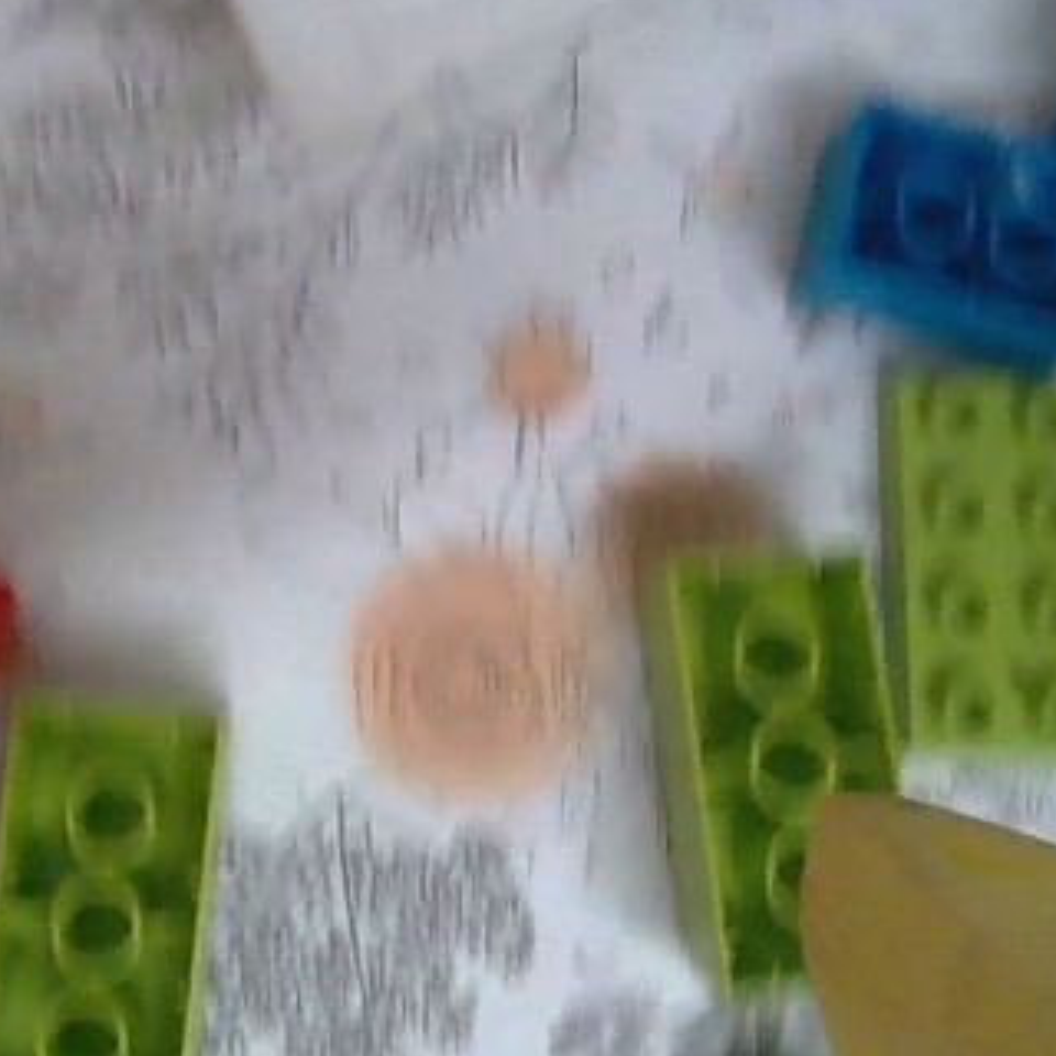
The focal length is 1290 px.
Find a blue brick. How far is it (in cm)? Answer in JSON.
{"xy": [955, 232], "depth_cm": 21.1}
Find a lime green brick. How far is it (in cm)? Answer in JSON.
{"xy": [991, 615], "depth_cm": 20.6}
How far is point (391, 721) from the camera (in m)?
0.213
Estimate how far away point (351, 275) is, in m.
0.228
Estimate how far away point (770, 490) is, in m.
0.222
